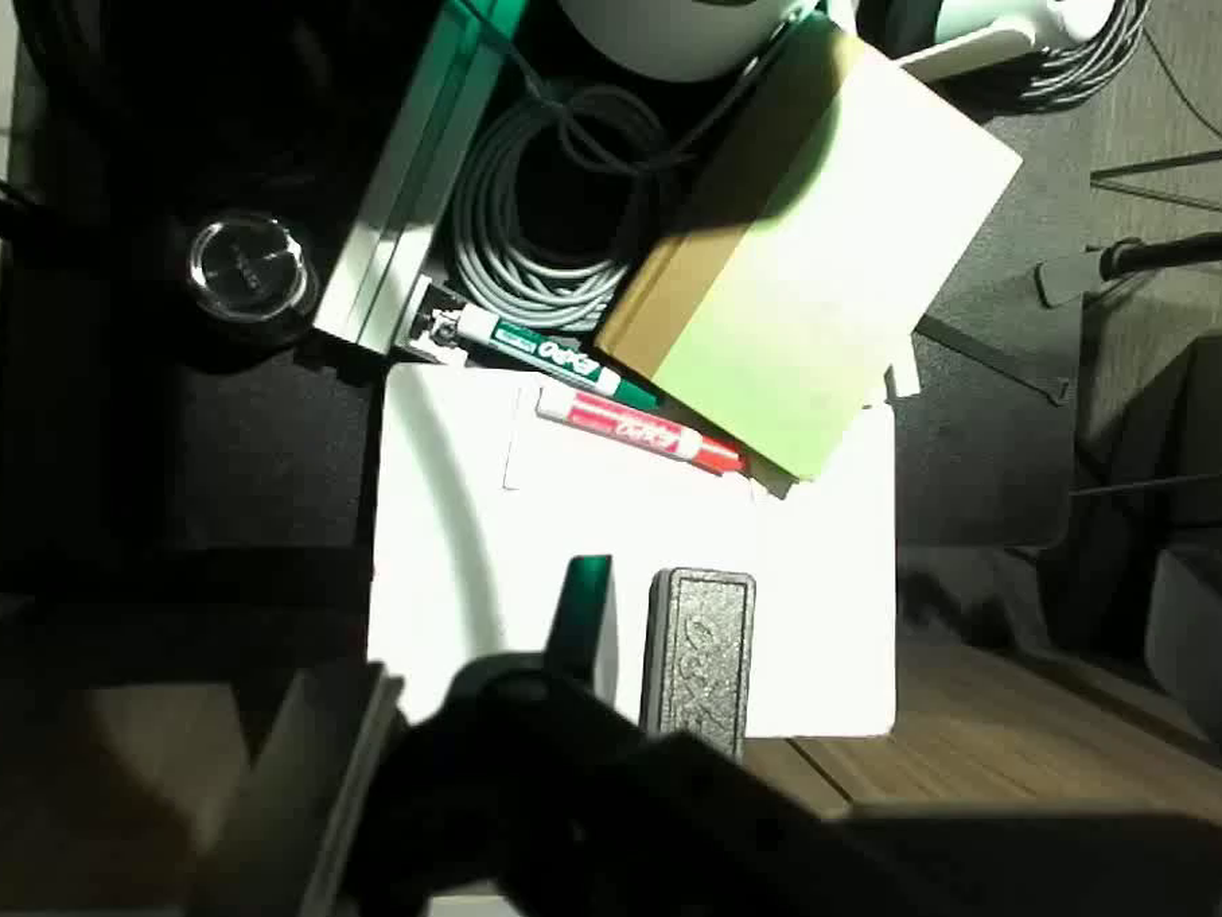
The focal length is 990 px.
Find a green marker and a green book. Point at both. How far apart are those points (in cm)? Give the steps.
Green marker: at (452, 321), depth ≈ 53.7 cm
Green book: at (853, 177), depth ≈ 54.5 cm
Gap across the image ≈ 23.4 cm
Depth gap = 54.5 - 53.7 = 0.8 cm
Distance = √(gap across the image² + depth gap²) = √(23.4² + 0.8²) = 23.4 cm
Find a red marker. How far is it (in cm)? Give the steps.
Location: (572, 408)
Opposite edges: (541, 396), (743, 462)
Span in the image = √((743 - 541)² + (462 - 396)²) = 213 px
Real span ≈ 11.9 cm
Distance = focal length · real span / span in the image = 990 · 11.9 / 213 = 55.3 cm
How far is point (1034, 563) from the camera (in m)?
1.76
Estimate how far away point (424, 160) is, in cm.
52.4
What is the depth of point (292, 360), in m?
0.54
